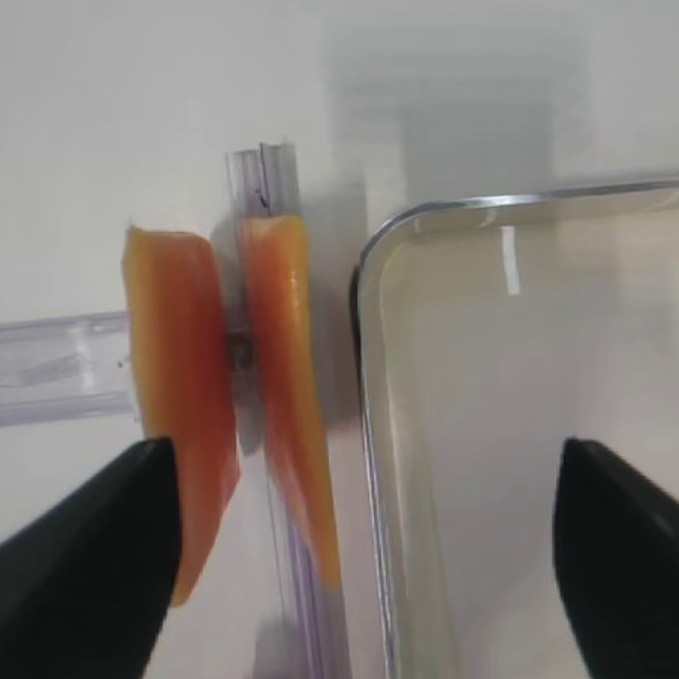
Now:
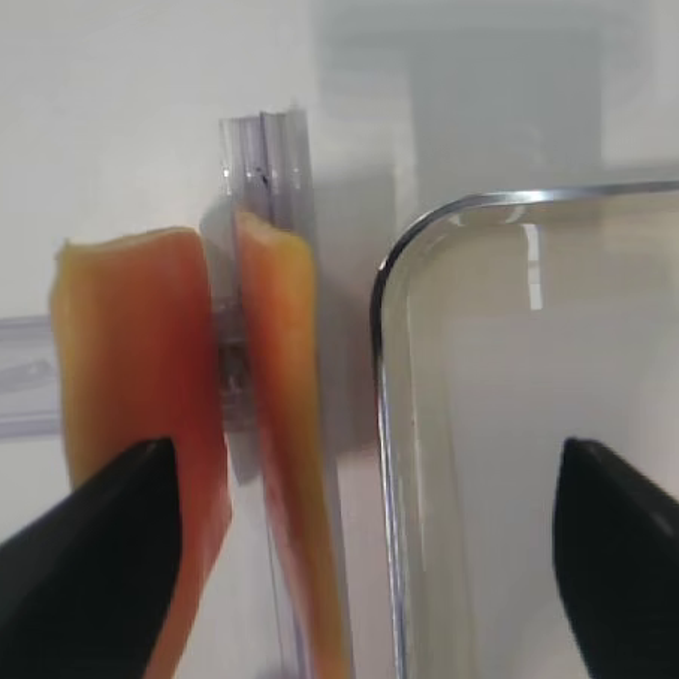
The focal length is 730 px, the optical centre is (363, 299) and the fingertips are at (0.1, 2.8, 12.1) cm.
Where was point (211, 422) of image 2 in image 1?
[222, 398]
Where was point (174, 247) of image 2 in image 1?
[197, 248]
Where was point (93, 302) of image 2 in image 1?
[151, 278]
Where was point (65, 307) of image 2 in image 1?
[133, 279]
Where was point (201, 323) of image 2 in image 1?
[214, 315]
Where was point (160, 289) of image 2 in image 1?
[189, 280]
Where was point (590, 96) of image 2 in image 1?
[538, 123]
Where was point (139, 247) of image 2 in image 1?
[178, 240]
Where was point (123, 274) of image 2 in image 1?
[168, 259]
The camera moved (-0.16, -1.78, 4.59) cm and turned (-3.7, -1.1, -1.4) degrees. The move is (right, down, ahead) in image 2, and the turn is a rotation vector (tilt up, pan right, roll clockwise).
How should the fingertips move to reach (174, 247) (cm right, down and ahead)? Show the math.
Same point in image 1: (197, 248)
Lens distortion: small
With the camera's turn undone = (197, 248) rotated by (3.7, 1.1, 1.4) degrees = (212, 197)
Shift in y = 197 - 247 = -50 px
Pixels from centre = 197 - 299 = -102 px
Depth = (focal length * move down - pixels from centre * move ahead) / shift = (730 * (-1.78) - (-102) * 4.59) / (-50) = (-1299.4 - (-468.18)) / (-50) = -831.22 / (-50) = 16.6 cm
Right of the camera = (x - centre x) * depth / focal length = (174 - 363) * 16.6 / 730 = -4.3 cm
Down from the camera = (y - centre y) * depth / focal length = (247 - 299) * 16.6 / 730 = -1.2 cm
From the fingertips = (right, down, depth) - fingertips = (-4.3, -1.2, 16.6) - (0.1, 2.8, 12.1) = (-4.4, -4.0, 4.5) cm
Would the fingertips close on that exact spot? no
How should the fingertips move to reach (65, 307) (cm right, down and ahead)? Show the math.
Same point in image 1: (133, 279)
Lens distortion: small
With the camera's turn undone = (133, 279) rotated by (3.7, 1.1, 1.4) degrees = (149, 226)
Shift in x = 149 - 65 = 84 px
Pixels from centre = 149 - 363 = -214 px
Depth = (focal length * move right - pixels from centre * move ahead) / shift = (730 * (-0.16) - (-214) * 4.59) / 84 = (-116.8 - (-982.26)) / 84 = 865.46 / 84 = 10.3 cm
Right of the camera = (x - centre x) * depth / focal length = (65 - 363) * 10.3 / 730 = -4.2 cm
Down from the camera = (y - centre y) * depth / focal length = (307 - 299) * 10.3 / 730 = 0.1 cm
From the fingertips = (right, down, depth) - fingertips = (-4.2, 0.1, 10.3) - (0.1, 2.8, 12.1) = (-4.3, -2.7, -1.8) cm
Would the fingertips close on that exact spot? no
